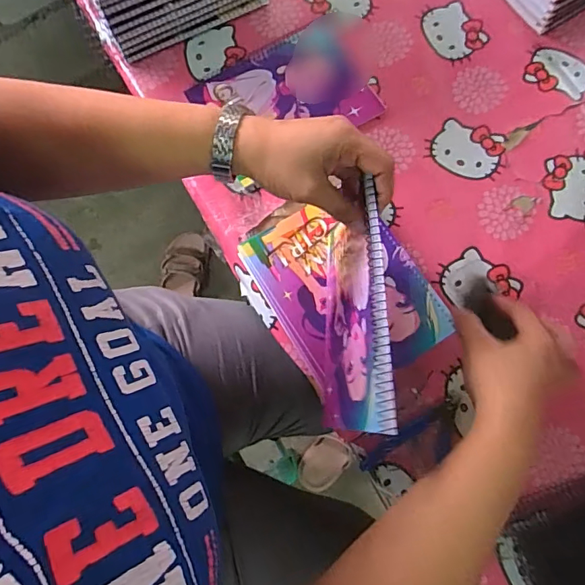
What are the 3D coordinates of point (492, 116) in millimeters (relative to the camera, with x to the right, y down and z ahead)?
(242, -213, 560)

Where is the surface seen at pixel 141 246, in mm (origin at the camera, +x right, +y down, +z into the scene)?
(-400, -123, 1226)

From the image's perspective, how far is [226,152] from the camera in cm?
34.5

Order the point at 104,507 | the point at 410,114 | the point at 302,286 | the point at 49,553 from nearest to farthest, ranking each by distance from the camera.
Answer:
the point at 49,553, the point at 104,507, the point at 302,286, the point at 410,114

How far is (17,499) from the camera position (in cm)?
18.4

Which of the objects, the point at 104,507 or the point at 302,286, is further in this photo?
the point at 302,286

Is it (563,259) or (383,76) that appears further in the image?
(383,76)

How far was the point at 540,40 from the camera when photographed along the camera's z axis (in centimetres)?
58.4

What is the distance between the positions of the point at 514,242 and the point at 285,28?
1.254 ft

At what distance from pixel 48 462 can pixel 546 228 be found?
53.2cm

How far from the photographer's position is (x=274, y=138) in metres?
0.341

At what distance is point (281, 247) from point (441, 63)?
0.321 m

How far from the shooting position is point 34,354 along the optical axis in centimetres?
21.6

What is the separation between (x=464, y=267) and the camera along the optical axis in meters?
0.516

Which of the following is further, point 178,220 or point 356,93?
point 178,220

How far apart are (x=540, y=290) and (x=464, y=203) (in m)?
0.128

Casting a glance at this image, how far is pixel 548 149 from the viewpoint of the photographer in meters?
0.547

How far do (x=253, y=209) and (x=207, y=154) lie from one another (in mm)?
183

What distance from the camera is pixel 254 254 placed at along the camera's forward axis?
0.492 metres

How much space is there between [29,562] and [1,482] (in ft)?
0.109

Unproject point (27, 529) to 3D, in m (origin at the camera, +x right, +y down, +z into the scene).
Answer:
(-0.103, 0.092, 0.179)

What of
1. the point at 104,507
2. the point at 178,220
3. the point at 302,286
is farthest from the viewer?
the point at 178,220

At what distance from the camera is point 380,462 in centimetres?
46.3
